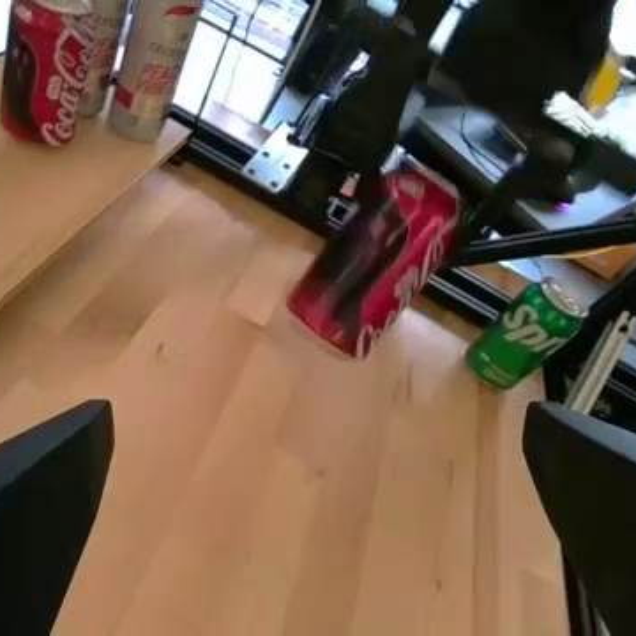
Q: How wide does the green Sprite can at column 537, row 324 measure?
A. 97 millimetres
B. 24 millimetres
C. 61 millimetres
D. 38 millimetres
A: C
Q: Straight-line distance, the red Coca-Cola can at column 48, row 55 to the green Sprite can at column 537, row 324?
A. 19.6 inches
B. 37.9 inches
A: A
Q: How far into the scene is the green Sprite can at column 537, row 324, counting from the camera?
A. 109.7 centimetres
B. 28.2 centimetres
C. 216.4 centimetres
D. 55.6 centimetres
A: D
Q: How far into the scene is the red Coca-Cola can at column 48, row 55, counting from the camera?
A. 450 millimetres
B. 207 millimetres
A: A
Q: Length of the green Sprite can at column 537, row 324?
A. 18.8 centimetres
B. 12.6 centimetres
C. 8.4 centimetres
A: B
